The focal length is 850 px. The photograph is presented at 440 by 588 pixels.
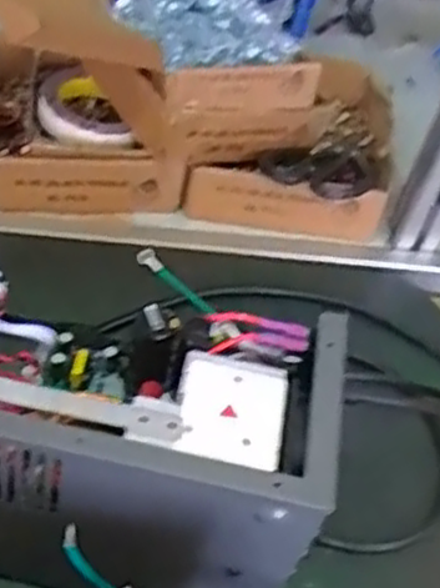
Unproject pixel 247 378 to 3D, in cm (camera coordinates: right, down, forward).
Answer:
(1.5, 4.8, 48.3)

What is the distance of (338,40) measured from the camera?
1083 mm

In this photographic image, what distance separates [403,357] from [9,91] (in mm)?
496

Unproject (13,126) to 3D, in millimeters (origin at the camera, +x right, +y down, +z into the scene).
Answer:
(-202, -160, 841)

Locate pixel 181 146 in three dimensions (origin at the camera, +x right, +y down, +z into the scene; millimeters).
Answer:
(-36, -126, 778)

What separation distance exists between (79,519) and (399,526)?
0.256 m

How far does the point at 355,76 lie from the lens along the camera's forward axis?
0.941 meters

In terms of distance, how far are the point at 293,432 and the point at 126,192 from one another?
1.297 ft

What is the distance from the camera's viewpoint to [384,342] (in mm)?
730

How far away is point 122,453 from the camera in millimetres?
425

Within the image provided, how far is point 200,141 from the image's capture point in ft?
2.559

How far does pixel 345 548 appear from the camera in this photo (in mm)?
590

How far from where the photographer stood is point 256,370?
49.1 centimetres

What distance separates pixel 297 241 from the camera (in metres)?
0.812

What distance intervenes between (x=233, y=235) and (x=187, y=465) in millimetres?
407

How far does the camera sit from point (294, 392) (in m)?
0.485
